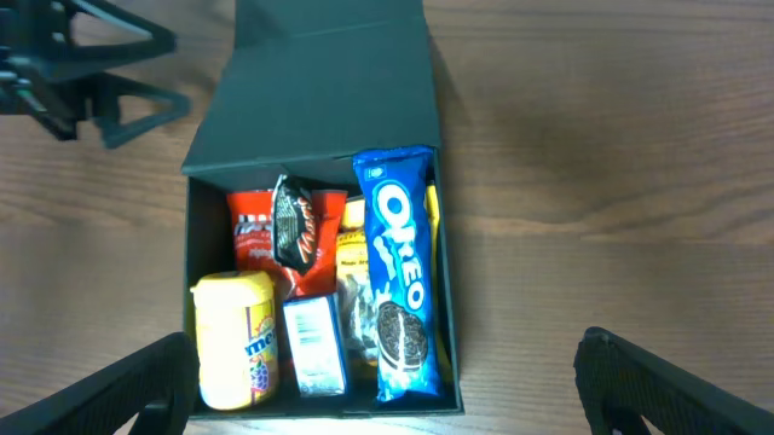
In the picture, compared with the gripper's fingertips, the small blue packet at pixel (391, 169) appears higher.
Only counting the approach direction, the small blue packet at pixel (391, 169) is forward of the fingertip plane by 0.190 m.
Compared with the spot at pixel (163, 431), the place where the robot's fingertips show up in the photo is higher.
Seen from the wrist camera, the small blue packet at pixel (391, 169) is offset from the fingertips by 0.004 m right.
